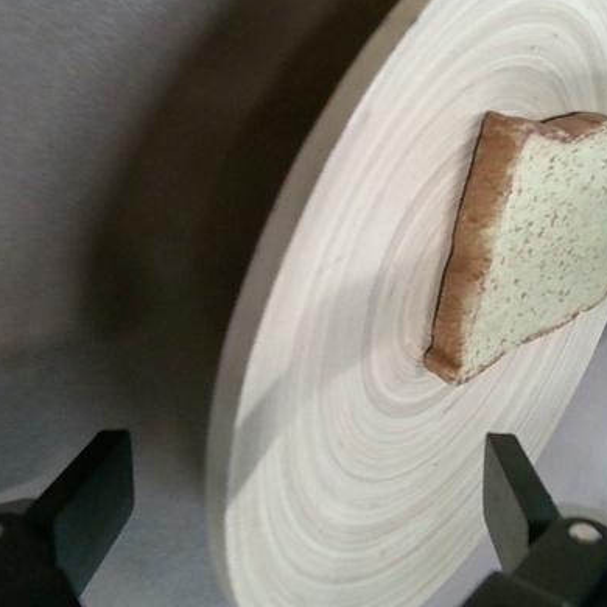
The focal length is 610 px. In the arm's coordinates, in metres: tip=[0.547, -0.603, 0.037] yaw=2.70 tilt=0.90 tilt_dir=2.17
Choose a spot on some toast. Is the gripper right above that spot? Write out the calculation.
Toast: at (551, 242)
Going straight down, the gripper lands at: (285, 451)
Gap right in the picture ≈ 0.145 m
Gap up in the picture ≈ 0.010 m
Picture right, in the arm's axes = (cos(yaw), sin(yaw)) = (cos(2.70), sin(2.70)) = (-0.904, 0.427)
Picture up, in the arm's axes = (-sin(yaw), cos(yaw)) = (-0.427, -0.904)
Move = gap right * picture right + gap up * picture up = 0.145 * (-0.904, 0.427) + 0.010 * (-0.427, -0.904) = (-0.135, 0.053) m
Target = tip + move = (0.547, -0.603) + (-0.135, 0.053) = (0.412, -0.550) m
Length of the move = sqrt((-0.135)^2 + 0.053^2) = 0.145 m
Lined up (within 0.02 m)? 0.145 >= 0.02, so no
